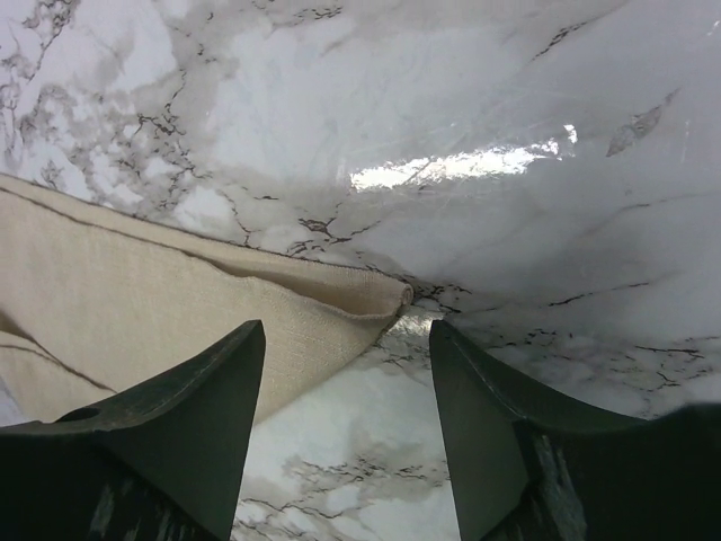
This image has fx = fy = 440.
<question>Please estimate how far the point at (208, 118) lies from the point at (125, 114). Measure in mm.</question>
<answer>Close to 65 mm.</answer>
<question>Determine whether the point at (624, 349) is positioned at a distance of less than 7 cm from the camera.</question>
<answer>nope</answer>
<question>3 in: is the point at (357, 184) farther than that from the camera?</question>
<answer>yep</answer>
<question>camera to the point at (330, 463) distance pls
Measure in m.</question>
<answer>0.207 m or so.</answer>
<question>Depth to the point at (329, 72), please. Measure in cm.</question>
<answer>I'd estimate 14.8 cm.</answer>
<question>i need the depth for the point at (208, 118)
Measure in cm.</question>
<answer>Depth: 18.7 cm.</answer>
